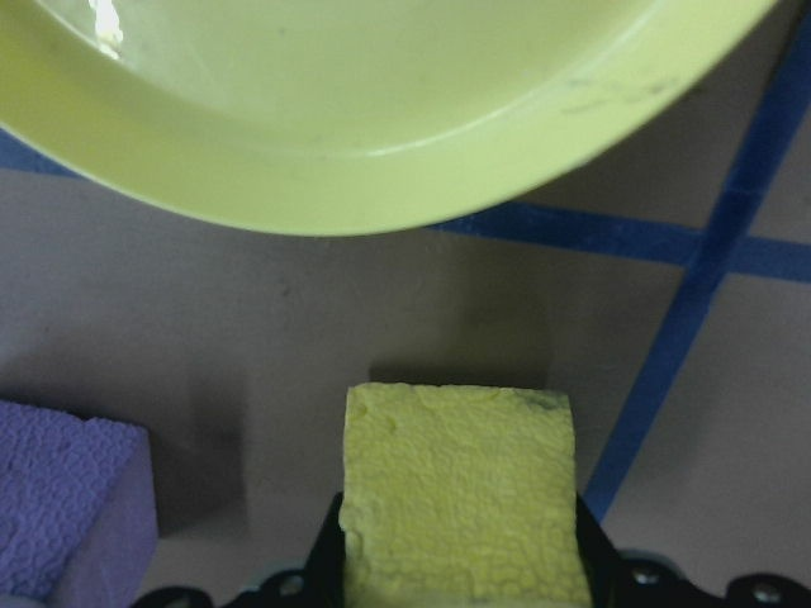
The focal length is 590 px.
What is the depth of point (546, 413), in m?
0.15
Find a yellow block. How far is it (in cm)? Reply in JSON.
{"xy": [456, 493], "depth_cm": 13.1}
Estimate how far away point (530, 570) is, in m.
0.12
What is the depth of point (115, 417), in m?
0.19
